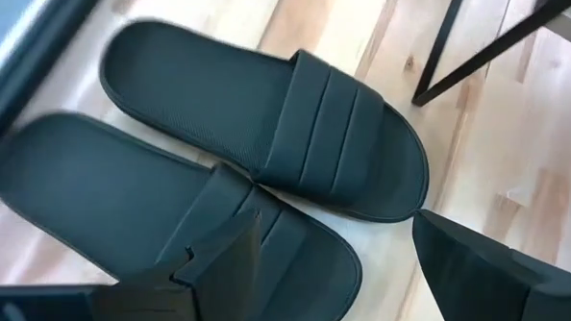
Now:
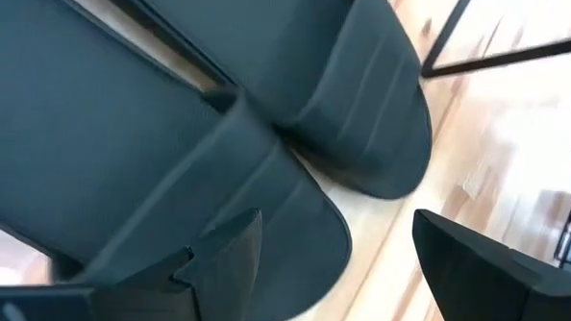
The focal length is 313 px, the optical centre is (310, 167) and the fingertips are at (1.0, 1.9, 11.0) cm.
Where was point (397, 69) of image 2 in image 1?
[353, 111]
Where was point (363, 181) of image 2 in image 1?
[357, 208]
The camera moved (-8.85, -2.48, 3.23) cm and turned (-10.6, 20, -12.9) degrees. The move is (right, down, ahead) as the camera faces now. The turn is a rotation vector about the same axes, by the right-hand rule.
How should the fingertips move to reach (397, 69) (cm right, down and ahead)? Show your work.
In image 1: (353, 111)
Lens distortion: small
With the camera's turn undone = (353, 111) rotated by (10.6, -20, 12.9) degrees = (262, 47)
Disparity in x = 262 − 397 = -135 px
Pixels from centre = 262 − 310 = -48 px
Depth = (focal length × move right − pixels from centre × move ahead) ÷ disparity = (313 × (-8.85) − (-48) × 3.23) ÷ (-135) = (-2770.05 − (-155.04)) ÷ (-135) = -2615.01 ÷ (-135) = 19.4 cm
Right of the camera = (x − centre x) × depth ÷ focal length = (397 − 310) × 19.4 ÷ 313 = 5.4 cm
Down from the camera = (y − centre y) × depth ÷ focal length = (69 − 167) × 19.4 ÷ 313 = -6.1 cm
Offset = (right, down, depth) − fingertips = (5.4, -6.1, 19.4) − (1.0, 1.9, 11.0) = (4.4, -8.0, 8.4) cm
Between the fingers? no
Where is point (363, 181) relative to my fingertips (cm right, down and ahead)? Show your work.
In image 1: (357, 208)
Lens distortion: small
With the camera's turn undone = (357, 208) rotated by (10.6, -20, 12.9) degrees = (243, 147)
Disparity in x = 243 − 363 = -120 px
Pixels from centre = 243 − 310 = -67 px
Depth = (focal length × move right − pixels from centre × move ahead) ÷ disparity = (313 × (-8.85) − (-67) × 3.23) ÷ (-120) = (-2770.05 − (-216.41)) ÷ (-120) = -2553.64 ÷ (-120) = 21.3 cm
Right of the camera = (x − centre x) × depth ÷ focal length = (363 − 310) × 21.3 ÷ 313 = 3.6 cm
Down from the camera = (y − centre y) × depth ÷ focal length = (181 − 167) × 21.3 ÷ 313 = 1.0 cm
Offset = (right, down, depth) − fingertips = (3.6, 1.0, 21.3) − (1.0, 1.9, 11.0) = (2.6, -0.9, 10.3) cm
Between the fingers? no
